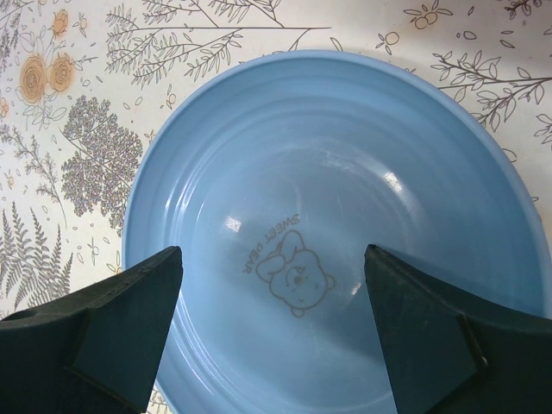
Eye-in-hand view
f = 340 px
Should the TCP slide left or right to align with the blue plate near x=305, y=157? Right
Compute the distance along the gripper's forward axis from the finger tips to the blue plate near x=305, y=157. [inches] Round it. 2 inches
